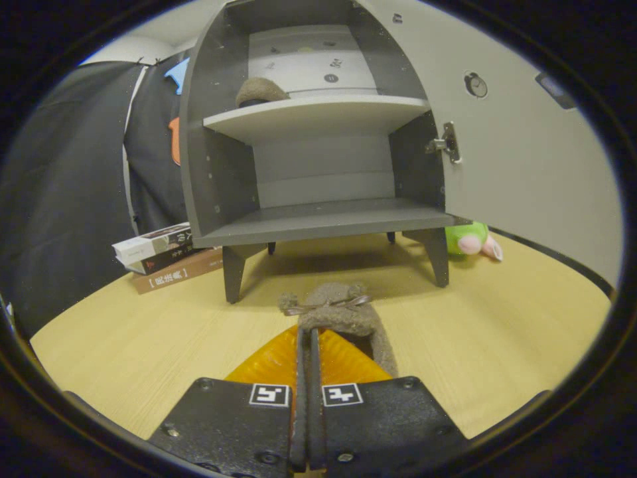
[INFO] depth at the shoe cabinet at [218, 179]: 334 millimetres.
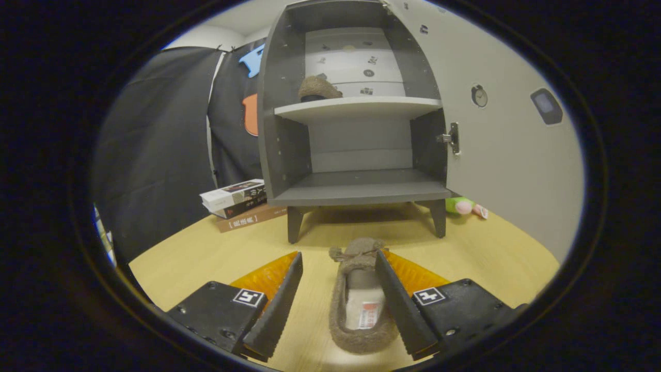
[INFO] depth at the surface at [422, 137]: 404 millimetres.
